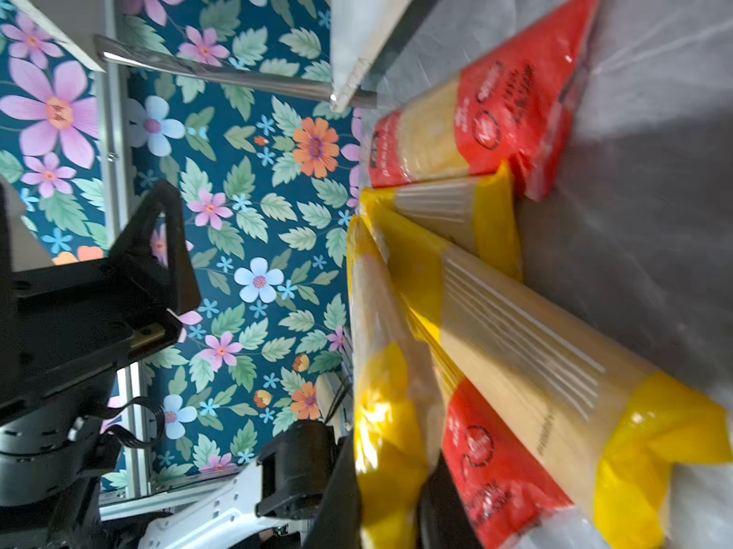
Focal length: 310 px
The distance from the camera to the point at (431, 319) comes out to 23.8 cm.
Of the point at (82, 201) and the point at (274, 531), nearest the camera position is the point at (274, 531).
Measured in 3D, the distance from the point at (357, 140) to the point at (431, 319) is 49.1 cm.
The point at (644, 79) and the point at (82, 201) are 70.6 cm apart.
